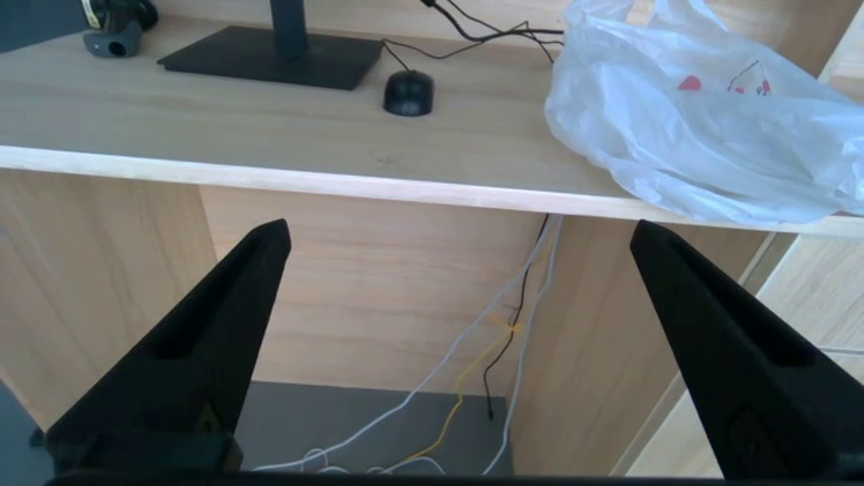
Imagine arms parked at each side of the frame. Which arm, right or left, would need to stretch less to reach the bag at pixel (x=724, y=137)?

right

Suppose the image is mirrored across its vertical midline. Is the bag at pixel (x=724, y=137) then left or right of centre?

left

